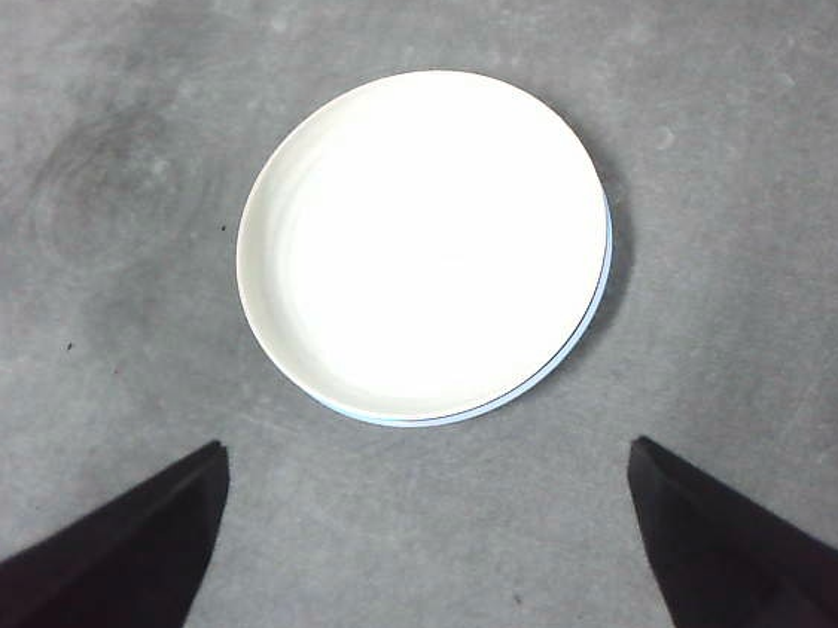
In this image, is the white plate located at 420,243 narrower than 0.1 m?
No
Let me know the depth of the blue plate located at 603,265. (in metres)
0.336 m
